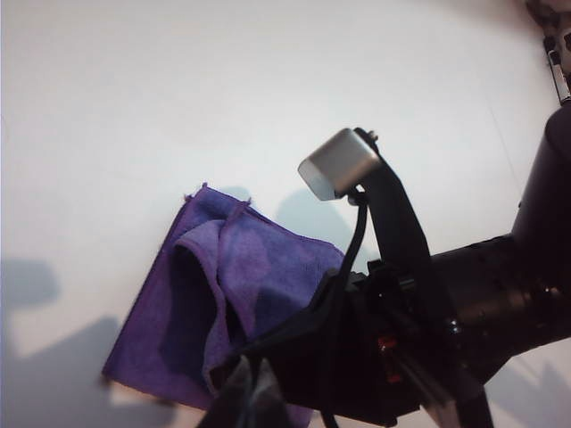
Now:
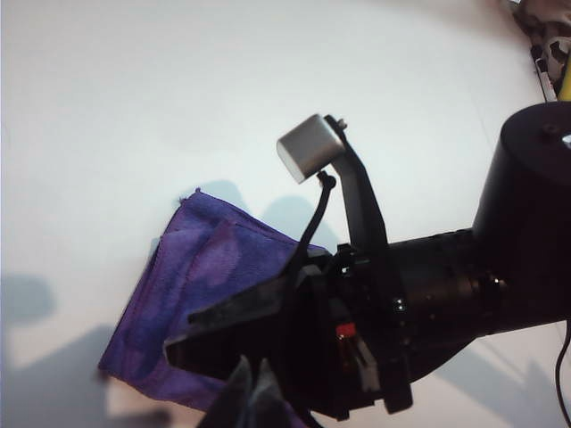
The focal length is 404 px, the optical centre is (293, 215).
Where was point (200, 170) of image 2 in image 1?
[207, 164]
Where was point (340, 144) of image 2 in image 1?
moved
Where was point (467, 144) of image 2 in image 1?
[481, 138]
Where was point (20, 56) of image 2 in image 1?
[19, 44]
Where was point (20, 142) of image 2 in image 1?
[20, 134]
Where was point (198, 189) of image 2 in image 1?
[205, 184]
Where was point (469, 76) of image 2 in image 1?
[482, 68]
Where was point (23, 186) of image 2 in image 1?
[23, 181]
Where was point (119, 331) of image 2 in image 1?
[126, 331]
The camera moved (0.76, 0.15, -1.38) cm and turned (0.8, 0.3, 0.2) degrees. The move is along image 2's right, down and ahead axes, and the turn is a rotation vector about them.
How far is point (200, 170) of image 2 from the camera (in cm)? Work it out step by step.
In image 1: (207, 164)
Lens distortion: small
Corrected for the turn = (207, 164) rotated by (-0.8, -0.3, -0.2) degrees = (205, 170)
Shift in x = 205 - 200 = 5 px, too small to triangulate
Estimated depth ≈ 35.1 cm
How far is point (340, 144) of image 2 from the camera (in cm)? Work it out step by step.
In image 1: it moved, so can't triangulate
Estimated depth ≈ 19.4 cm
